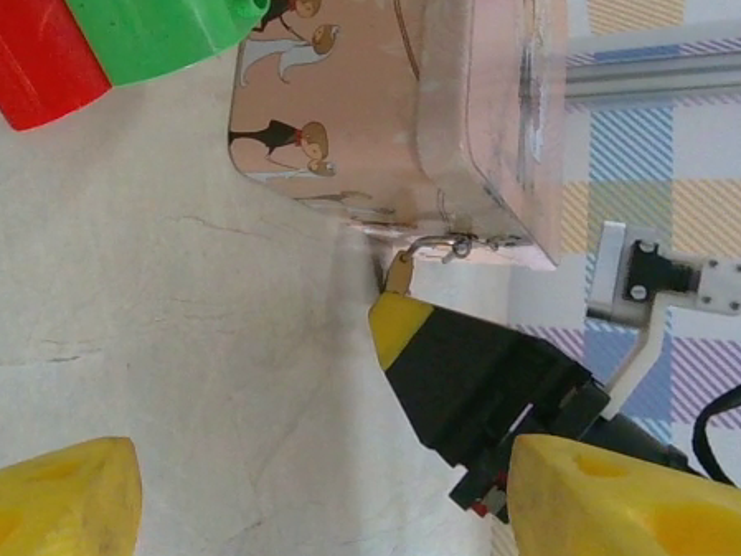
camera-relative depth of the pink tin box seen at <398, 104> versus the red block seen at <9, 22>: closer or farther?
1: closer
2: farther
2
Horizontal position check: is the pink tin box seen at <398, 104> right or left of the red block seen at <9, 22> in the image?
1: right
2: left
1
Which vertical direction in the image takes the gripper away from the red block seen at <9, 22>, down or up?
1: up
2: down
2
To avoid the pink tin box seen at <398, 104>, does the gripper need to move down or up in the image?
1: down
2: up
1
